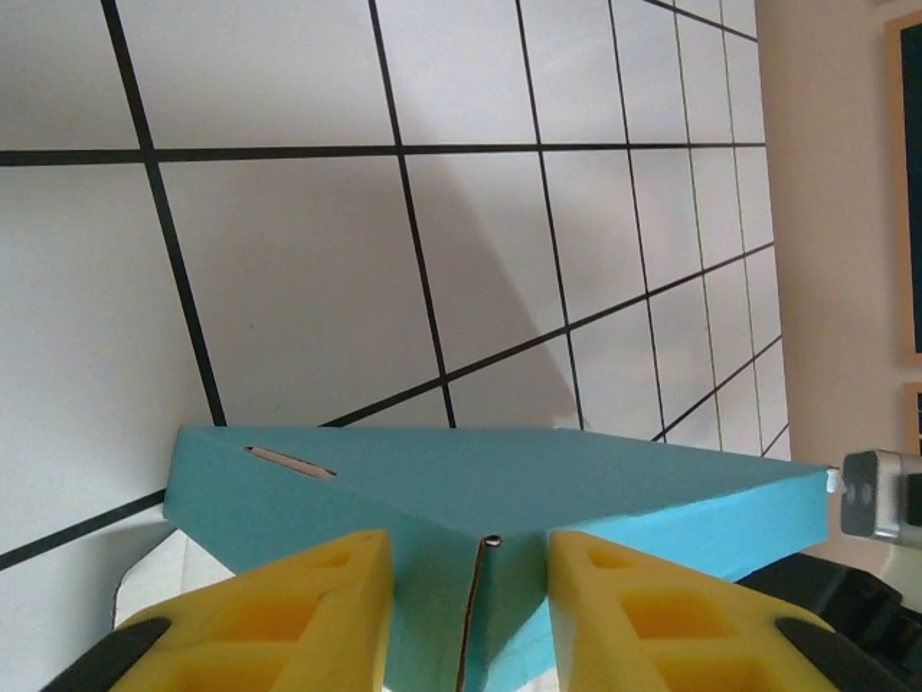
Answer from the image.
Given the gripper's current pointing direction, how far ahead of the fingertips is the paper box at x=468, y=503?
about 1.3 centimeters
